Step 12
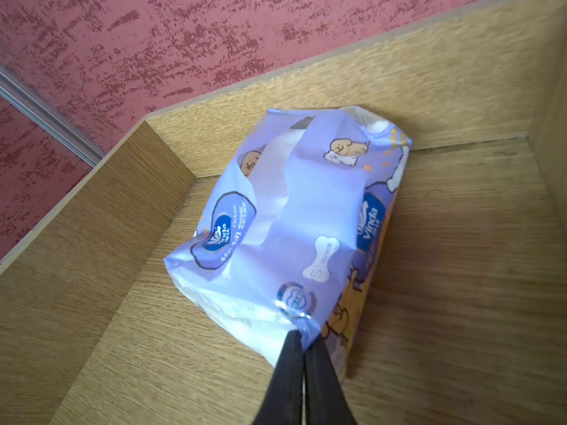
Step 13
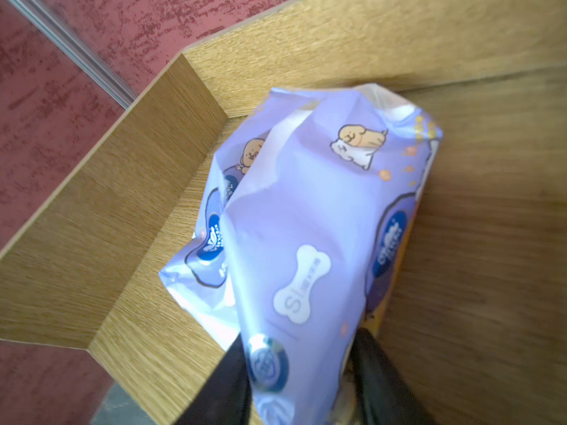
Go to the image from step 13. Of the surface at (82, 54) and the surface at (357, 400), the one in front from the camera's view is the surface at (357, 400).
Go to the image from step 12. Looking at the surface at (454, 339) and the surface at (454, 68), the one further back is the surface at (454, 68).
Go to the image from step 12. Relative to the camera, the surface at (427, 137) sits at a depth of 0.164 metres.
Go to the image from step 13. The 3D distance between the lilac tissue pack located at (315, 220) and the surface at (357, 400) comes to 0.057 metres.
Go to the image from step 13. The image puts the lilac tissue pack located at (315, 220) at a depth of 0.085 metres.
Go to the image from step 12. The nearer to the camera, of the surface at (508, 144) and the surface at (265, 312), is the surface at (265, 312).
